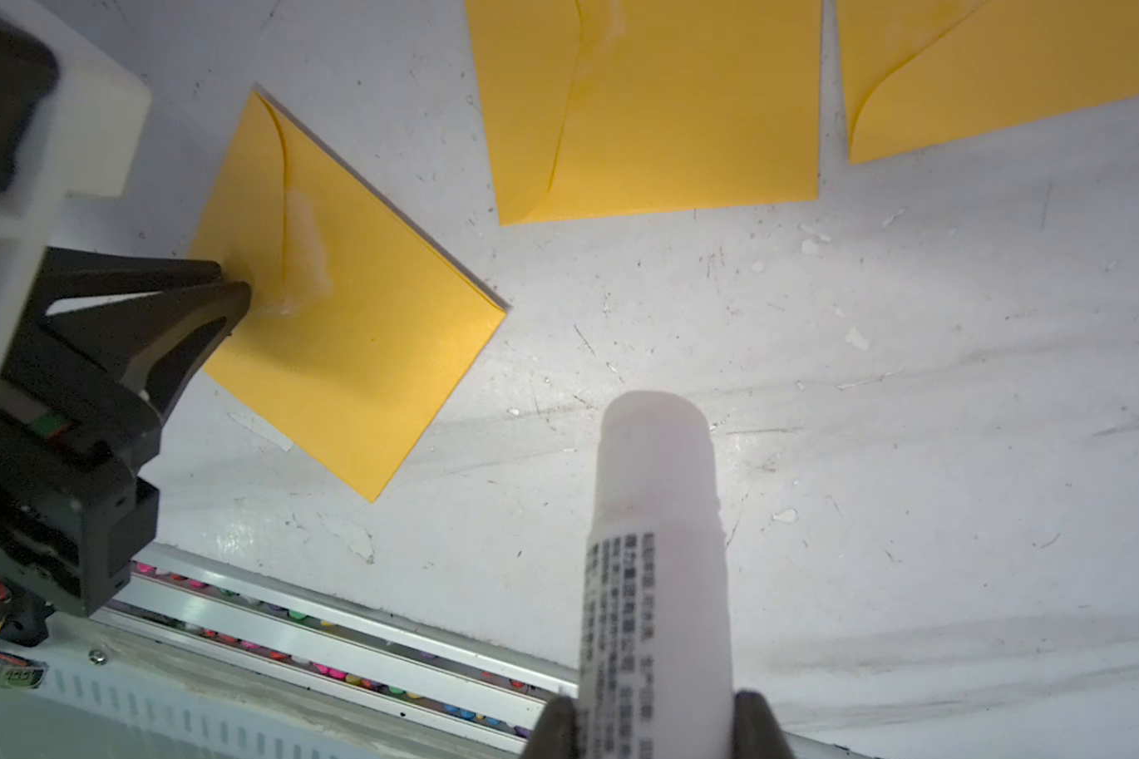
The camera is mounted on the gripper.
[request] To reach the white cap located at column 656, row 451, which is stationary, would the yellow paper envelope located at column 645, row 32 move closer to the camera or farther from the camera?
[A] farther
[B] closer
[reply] B
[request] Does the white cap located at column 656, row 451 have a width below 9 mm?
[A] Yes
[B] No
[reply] B
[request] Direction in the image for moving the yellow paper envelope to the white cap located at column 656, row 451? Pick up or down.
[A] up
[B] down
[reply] B
